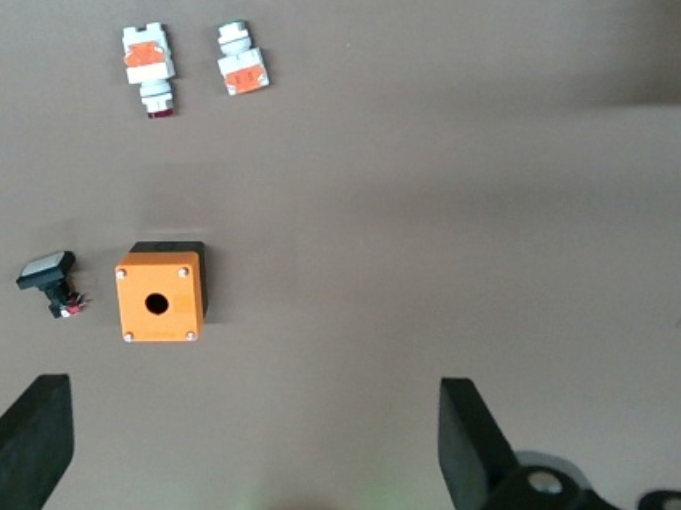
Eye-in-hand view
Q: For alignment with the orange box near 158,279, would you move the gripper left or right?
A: Left.
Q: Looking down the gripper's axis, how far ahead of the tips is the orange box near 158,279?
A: 15.8 inches.
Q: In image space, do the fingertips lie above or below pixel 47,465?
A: Above.
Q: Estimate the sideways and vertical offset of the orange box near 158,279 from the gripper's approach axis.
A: Left by 4.5 inches; down by 2.6 inches.
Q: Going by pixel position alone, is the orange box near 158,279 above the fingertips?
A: Yes.
